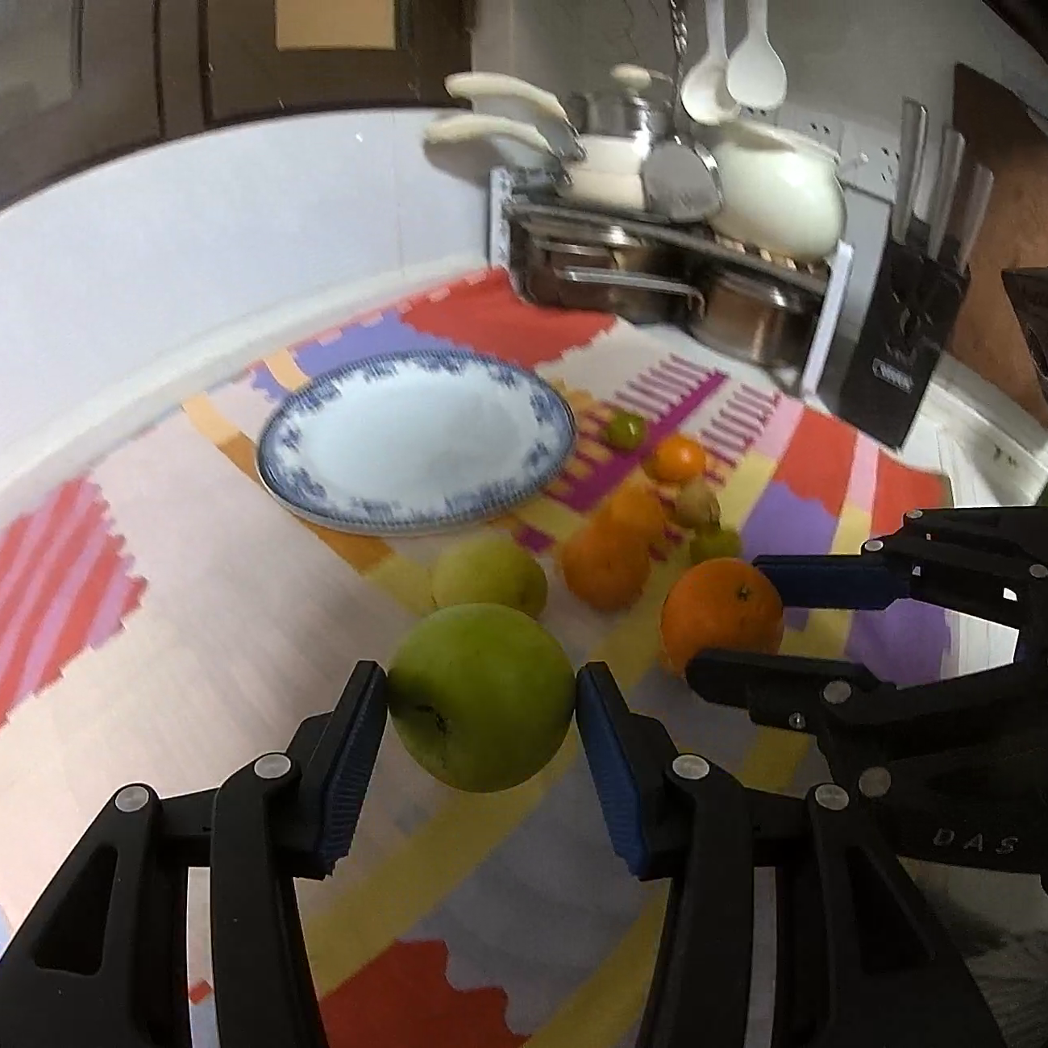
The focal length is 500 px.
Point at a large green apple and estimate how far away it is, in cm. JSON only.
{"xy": [483, 694], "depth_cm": 10.6}
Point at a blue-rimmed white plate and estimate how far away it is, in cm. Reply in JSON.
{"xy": [418, 440], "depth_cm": 33.3}
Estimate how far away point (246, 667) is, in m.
0.212
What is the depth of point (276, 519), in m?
0.283
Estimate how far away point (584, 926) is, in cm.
13.5
